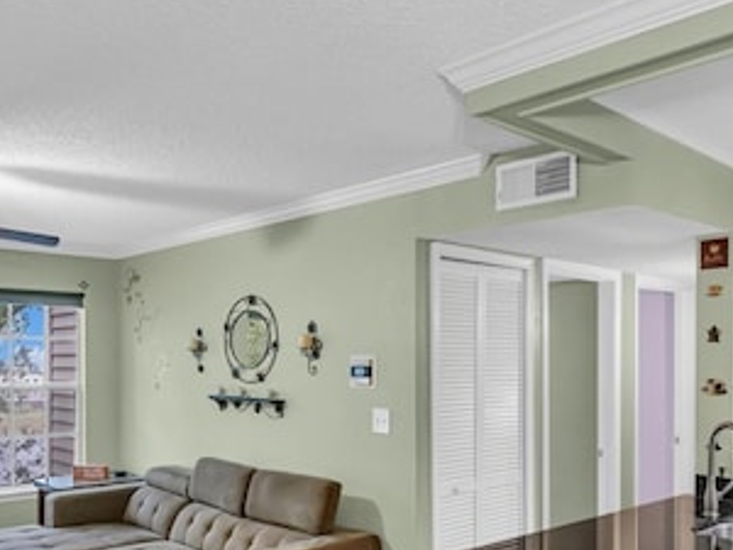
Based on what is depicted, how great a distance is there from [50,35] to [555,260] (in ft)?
9.57

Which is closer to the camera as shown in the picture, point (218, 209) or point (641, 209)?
point (641, 209)

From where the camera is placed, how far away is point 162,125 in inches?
123

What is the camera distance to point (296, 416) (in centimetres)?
452

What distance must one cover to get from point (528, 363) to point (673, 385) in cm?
148

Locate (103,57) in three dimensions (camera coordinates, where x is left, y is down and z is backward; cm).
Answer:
(77, -64, -246)

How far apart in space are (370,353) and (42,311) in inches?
132

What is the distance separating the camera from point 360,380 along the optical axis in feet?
13.4

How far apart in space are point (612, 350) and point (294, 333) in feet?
6.28

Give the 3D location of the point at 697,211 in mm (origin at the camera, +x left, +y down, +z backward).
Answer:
(-1361, -259, -3160)

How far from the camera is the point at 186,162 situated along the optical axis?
3665mm

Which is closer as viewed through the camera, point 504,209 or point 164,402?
point 504,209

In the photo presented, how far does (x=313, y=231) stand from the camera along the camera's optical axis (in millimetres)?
4501

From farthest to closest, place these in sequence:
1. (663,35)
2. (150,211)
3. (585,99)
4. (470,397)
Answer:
(150,211) > (470,397) > (585,99) > (663,35)

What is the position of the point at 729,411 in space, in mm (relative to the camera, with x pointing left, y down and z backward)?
(-1607, 605, -3339)

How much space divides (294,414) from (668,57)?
3.13 m

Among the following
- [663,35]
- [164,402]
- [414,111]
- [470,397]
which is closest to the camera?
[663,35]

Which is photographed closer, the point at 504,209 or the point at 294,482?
the point at 504,209

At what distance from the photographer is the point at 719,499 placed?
3168mm

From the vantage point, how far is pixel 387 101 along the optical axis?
280 centimetres

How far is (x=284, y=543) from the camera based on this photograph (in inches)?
152

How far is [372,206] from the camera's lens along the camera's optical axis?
13.5 ft

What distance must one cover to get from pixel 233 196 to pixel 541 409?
2.07m
